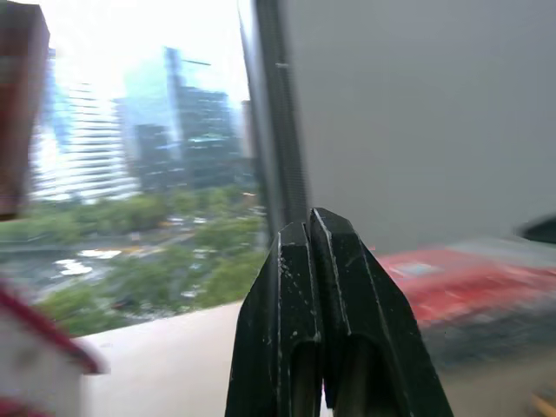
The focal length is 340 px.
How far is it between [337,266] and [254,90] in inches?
30.33

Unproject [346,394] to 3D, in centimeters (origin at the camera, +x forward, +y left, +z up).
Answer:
(6.2, -1.3, -3.4)

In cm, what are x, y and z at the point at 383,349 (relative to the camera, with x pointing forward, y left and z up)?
(5.6, -1.7, -2.3)

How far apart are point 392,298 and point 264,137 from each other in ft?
2.50

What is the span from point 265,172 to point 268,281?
78.2 cm

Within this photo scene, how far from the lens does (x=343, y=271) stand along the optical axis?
6.7 centimetres

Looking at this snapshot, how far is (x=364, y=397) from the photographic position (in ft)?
0.20

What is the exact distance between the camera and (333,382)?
0.06 meters

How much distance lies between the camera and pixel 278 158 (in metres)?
0.80

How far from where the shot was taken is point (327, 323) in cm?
6.4

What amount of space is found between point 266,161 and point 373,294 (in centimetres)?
78.0

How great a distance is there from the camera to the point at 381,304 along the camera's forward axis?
2.48 inches

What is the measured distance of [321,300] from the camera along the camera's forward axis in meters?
0.07

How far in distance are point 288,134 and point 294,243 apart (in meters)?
0.70

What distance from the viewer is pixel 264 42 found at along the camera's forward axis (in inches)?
29.04

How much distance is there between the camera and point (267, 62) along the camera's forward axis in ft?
2.44

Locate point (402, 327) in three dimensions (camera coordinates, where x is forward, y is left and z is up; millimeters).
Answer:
(61, -22, -21)
